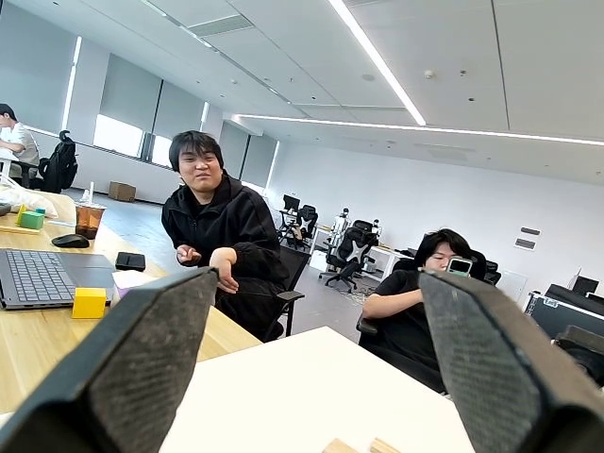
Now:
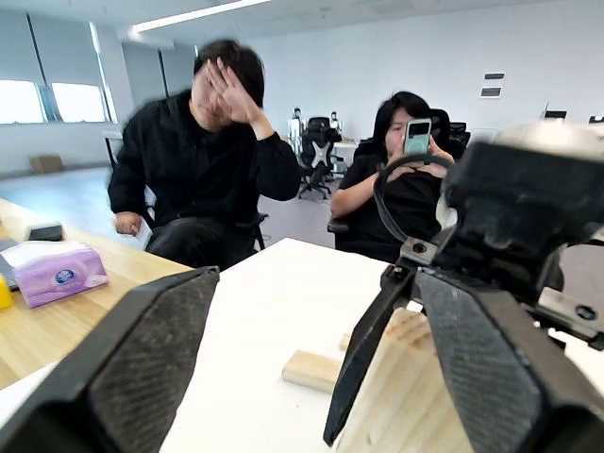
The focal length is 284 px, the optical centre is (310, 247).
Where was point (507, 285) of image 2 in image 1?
hidden
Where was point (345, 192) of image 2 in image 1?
[381, 299]
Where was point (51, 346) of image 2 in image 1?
hidden
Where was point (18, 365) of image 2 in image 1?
hidden
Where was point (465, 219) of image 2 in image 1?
hidden
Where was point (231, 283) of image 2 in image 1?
[280, 357]
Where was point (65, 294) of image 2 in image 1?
hidden
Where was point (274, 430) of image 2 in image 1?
out of view
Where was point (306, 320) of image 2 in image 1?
[337, 413]
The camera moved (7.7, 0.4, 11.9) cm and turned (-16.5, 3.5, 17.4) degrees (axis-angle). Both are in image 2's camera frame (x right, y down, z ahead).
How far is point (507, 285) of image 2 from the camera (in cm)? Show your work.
Match in image 1: hidden, so can't triangulate
Depth ≈ 13.2 cm
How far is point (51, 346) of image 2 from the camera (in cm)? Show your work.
Match in image 1: hidden, so can't triangulate
Depth ≈ 32.0 cm
